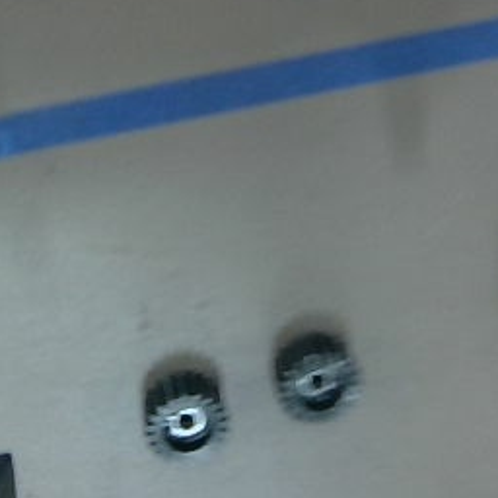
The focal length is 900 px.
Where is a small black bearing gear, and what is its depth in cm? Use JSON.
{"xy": [316, 370], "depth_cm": 27.3}
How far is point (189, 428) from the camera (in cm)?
27.5
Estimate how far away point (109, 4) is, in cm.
23.4
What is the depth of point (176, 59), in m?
0.241
